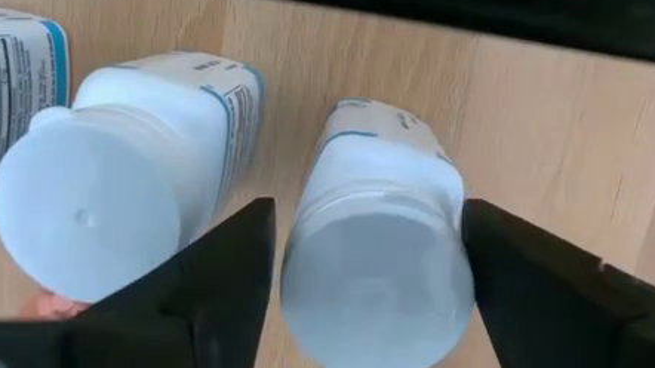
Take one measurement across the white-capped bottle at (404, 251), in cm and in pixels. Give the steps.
Real size ≈ 3.6 cm
Endpoints: (296, 218), (471, 272)
Size in the image = √((471 - 296)² + (272 - 218)²) = 183 px
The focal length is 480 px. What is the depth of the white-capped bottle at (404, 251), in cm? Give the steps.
Distance = focal length × real size / size in the image = 480 × 3.6 / 183 = 9.4 cm
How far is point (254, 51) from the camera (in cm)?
16.9
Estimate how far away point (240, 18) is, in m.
0.166
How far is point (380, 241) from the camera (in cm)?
8.9
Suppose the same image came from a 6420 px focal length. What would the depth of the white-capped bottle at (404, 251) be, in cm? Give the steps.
Distance = focal length × real size / size in the image = 6420 × 3.6 / 183 = 126.3 cm
